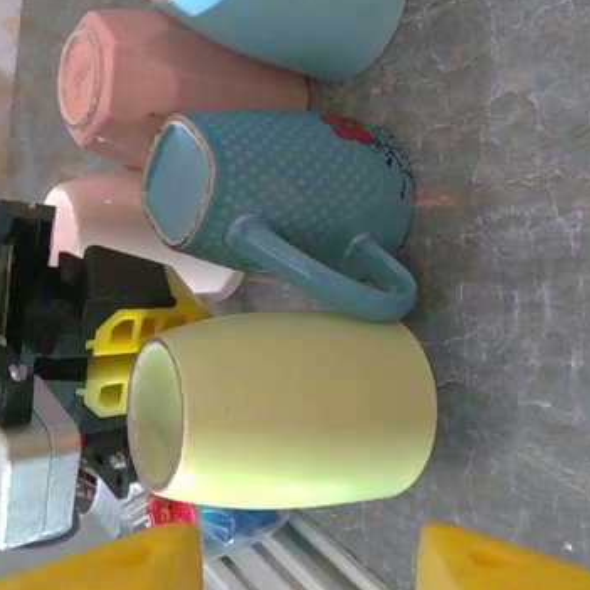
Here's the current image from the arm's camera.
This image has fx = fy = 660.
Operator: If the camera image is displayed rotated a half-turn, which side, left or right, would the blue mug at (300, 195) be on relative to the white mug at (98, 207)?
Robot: left
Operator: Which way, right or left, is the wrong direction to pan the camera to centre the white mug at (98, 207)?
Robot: right
